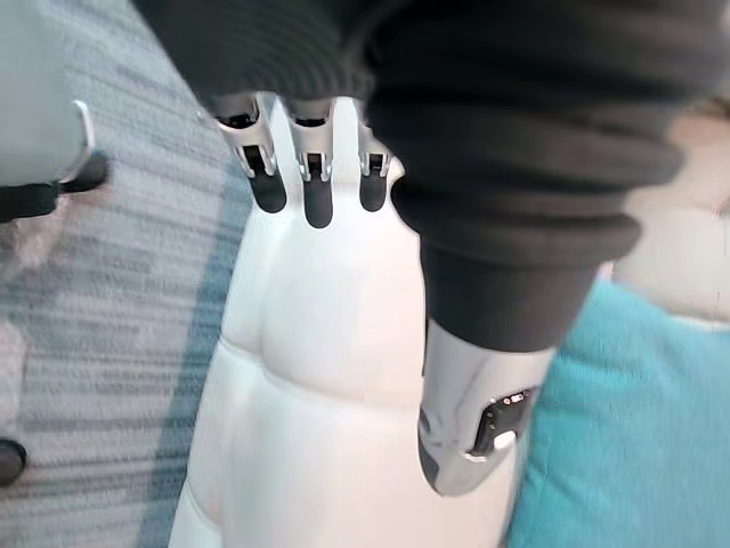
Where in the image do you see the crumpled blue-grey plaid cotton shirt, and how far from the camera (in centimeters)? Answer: I don't see the crumpled blue-grey plaid cotton shirt anywhere in the frame.
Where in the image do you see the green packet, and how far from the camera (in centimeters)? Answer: I don't see the green packet anywhere in the frame.
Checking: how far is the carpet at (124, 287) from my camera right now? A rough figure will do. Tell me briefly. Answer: The carpet at (124, 287) appears at a camera distance of 52cm.
